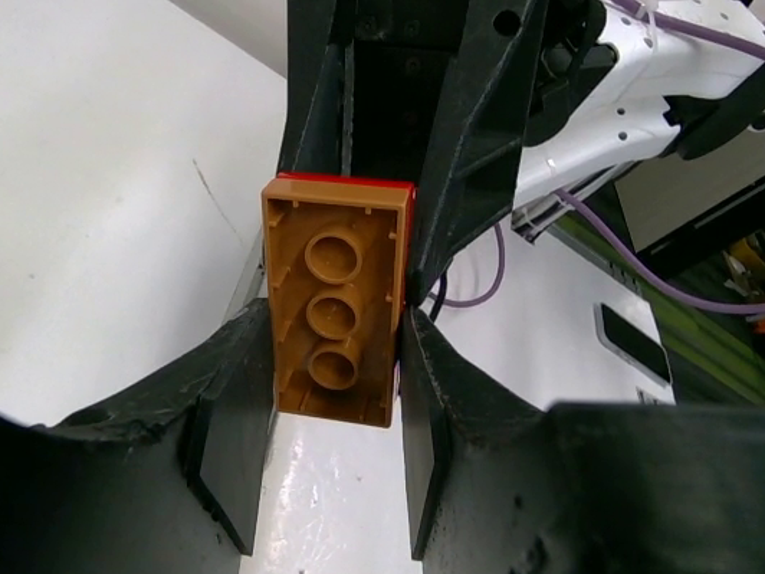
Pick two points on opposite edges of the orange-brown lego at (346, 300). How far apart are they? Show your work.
True size: about 3.2 cm
Endpoints: (270, 293), (402, 306)
Apparent size = sqrt((402 - 270)^2 + (306 - 293)^2) = 133 px
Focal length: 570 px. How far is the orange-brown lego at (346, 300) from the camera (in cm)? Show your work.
Distance = focal length * true size / apparent size = 570 * 3.2 / 133 = 13.7 cm
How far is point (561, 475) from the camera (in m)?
0.04
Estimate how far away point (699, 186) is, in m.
3.41
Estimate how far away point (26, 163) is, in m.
0.43
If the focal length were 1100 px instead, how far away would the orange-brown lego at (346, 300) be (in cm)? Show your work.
Distance = focal length * true size / apparent size = 1100 * 3.2 / 133 = 26.5 cm
